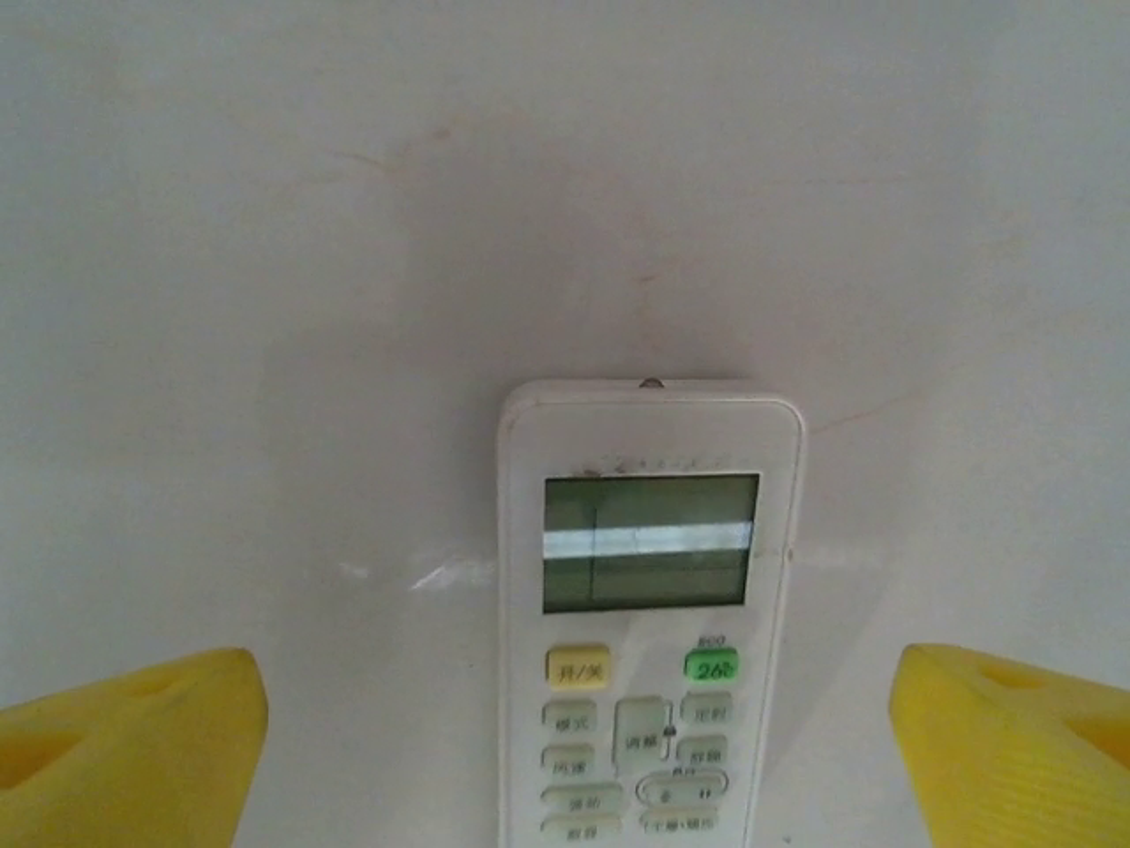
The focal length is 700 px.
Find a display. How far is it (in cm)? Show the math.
Pixel: (647, 545)
Endpoints: (544, 546), (751, 541)
Span in the image = sqrt((751 - 544)^2 + (546 - 541)^2) = 207 px
Actual span: about 3.7 cm
Depth = focal length * actual span / span in the image = 700 * 3.7 / 207 = 12.5 cm
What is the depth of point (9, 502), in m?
0.124
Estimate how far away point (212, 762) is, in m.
0.082
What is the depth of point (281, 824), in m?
0.152
